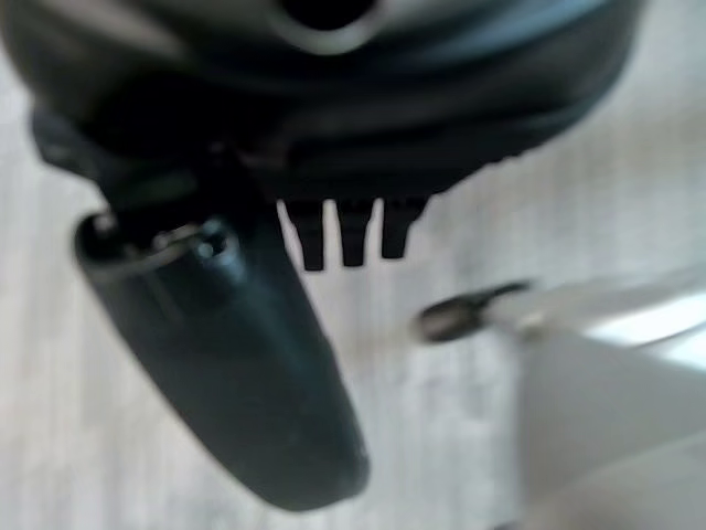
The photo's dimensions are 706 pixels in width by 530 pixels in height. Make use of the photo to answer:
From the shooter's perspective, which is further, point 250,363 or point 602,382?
point 602,382

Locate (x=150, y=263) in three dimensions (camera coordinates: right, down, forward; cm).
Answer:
(-4.0, -0.3, 6.7)

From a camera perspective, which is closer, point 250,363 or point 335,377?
point 250,363

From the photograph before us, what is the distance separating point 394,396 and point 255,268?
1.847 feet

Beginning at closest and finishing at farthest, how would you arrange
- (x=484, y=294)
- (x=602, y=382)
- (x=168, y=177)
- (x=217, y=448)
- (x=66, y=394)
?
(x=168, y=177), (x=217, y=448), (x=602, y=382), (x=484, y=294), (x=66, y=394)

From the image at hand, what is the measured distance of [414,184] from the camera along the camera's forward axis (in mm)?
67

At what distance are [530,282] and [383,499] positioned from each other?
451mm

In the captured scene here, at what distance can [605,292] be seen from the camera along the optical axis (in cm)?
24.9

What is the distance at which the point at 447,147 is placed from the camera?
60 mm

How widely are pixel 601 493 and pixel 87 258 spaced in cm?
14.4

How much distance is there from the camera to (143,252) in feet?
0.23

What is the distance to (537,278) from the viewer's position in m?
0.52

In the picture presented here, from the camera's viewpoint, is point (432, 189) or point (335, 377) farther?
point (335, 377)

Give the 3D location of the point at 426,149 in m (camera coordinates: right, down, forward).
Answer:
(0.013, -0.023, 0.060)

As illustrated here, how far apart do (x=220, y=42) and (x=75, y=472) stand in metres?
1.04

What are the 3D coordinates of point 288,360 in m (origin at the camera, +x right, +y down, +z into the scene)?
(-0.018, 0.023, 0.092)

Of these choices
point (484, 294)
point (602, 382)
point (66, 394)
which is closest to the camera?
point (602, 382)

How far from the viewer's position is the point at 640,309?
0.22m

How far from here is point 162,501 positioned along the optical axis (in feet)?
2.15

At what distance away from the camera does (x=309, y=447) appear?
99 mm

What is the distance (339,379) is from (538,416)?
0.09m

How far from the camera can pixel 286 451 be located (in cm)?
9.6
